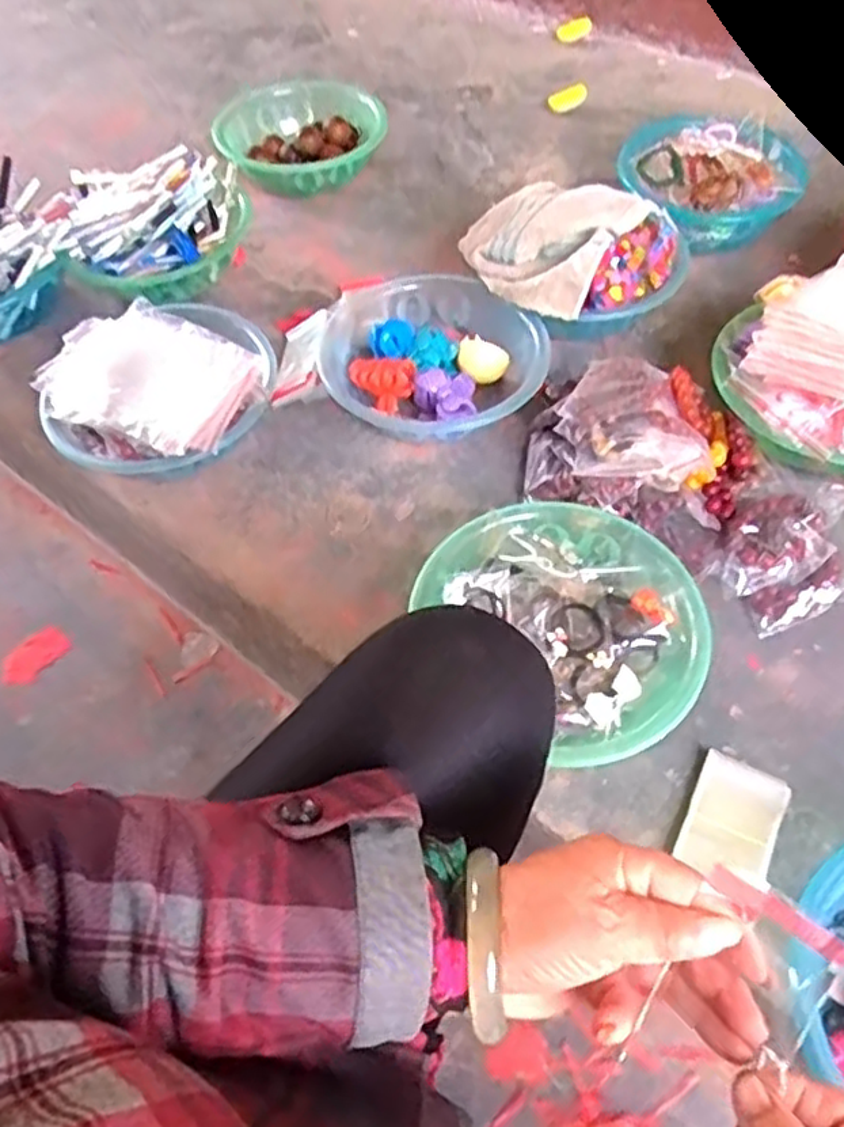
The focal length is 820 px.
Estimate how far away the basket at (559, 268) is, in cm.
92.8
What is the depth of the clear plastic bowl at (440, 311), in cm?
88.5
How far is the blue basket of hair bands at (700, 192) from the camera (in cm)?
104.0
